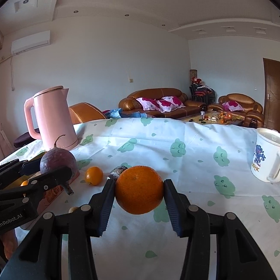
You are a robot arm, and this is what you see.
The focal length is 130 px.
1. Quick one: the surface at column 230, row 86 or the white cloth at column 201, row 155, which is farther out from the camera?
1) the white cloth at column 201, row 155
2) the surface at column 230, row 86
2
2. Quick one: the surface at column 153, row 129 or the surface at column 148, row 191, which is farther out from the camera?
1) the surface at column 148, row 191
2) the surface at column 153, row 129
2
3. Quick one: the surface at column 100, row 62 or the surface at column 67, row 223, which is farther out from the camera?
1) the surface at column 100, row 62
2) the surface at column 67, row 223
1
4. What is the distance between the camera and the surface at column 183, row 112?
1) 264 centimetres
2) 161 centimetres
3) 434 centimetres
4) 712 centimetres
1
